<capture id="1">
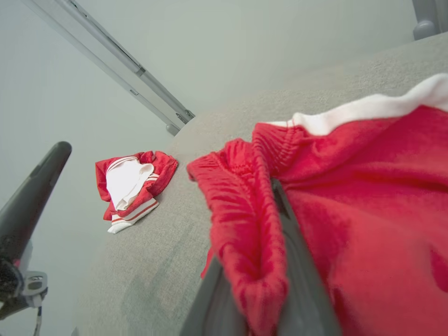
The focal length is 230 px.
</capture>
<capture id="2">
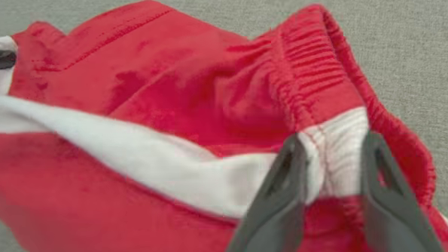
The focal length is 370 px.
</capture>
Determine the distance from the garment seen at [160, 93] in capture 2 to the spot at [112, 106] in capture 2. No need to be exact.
30mm
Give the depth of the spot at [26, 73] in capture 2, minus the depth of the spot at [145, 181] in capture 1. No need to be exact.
-189mm
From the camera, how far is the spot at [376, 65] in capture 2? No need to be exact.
188mm
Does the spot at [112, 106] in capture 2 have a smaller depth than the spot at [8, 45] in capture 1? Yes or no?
yes
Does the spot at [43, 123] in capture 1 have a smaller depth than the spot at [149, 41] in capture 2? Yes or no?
no
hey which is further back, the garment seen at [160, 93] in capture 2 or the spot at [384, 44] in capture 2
the spot at [384, 44] in capture 2
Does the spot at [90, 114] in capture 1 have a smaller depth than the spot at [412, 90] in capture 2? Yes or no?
no
